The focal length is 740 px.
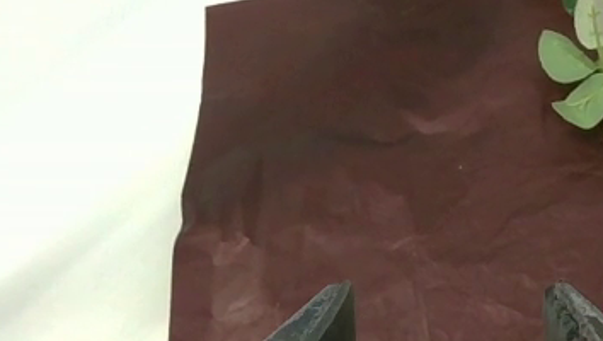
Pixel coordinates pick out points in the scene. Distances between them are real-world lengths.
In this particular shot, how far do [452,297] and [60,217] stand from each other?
0.25 meters

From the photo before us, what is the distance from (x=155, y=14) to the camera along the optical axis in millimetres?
582

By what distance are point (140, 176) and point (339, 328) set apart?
375 mm

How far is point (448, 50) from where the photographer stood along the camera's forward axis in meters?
0.47

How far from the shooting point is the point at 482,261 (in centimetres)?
36.7

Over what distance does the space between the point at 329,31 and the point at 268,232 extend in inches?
6.52

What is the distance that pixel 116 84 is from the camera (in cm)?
54.7

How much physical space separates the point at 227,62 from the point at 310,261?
0.18 metres

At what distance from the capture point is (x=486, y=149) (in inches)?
16.14

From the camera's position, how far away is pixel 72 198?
0.49m

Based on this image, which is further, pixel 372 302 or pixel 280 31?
pixel 280 31

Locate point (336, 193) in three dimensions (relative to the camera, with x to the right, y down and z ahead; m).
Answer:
(0.021, 0.013, 0.421)

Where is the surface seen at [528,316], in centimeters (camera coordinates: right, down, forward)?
(11.0, 7.1, 34.1)

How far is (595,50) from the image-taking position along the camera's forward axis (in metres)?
0.42

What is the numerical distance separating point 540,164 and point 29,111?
1.168 feet

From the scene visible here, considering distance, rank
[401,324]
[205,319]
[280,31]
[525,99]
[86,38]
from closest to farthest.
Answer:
[401,324] → [205,319] → [525,99] → [280,31] → [86,38]

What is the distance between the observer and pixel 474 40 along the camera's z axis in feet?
1.53

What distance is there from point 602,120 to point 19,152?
0.38 meters

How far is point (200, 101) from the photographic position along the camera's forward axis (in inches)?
20.03

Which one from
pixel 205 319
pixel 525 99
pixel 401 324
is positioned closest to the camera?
pixel 401 324

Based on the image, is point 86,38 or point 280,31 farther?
point 86,38

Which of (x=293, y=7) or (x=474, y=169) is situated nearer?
(x=474, y=169)

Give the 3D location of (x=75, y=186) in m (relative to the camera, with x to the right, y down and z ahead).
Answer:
(-0.137, 0.011, 0.498)
